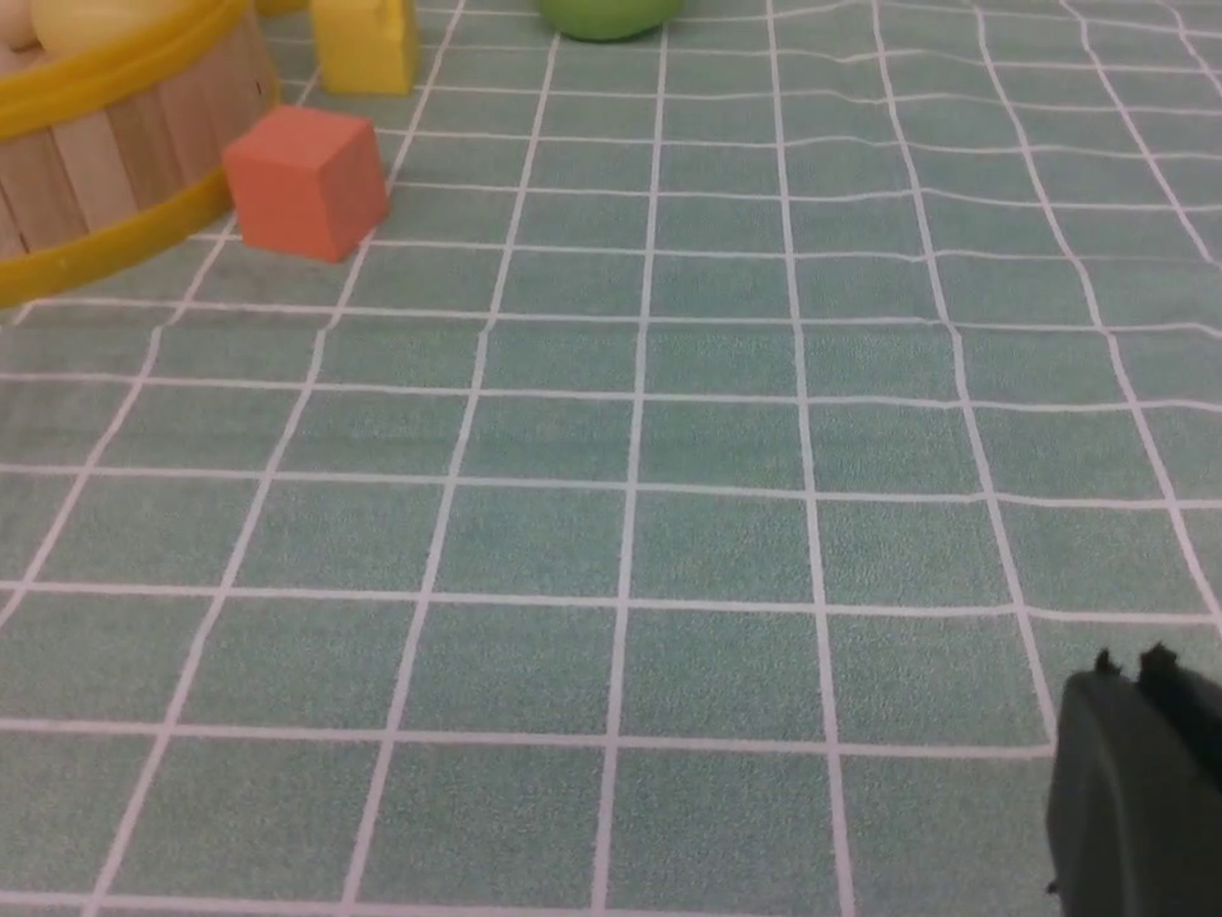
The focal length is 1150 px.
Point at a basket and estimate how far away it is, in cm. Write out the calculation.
Position in the image: (29, 191)
Edges: (26, 70), (76, 285)
Size in the image = sqrt((76 - 26)^2 + (285 - 70)^2) = 221 px
Real size ≈ 7.0 cm
Distance from the camera = focal length * real size / size in the image = 1150 * 7.0 / 221 = 36.4 cm
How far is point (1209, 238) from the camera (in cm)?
39.3
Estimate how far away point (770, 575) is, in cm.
29.6
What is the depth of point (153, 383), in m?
0.371
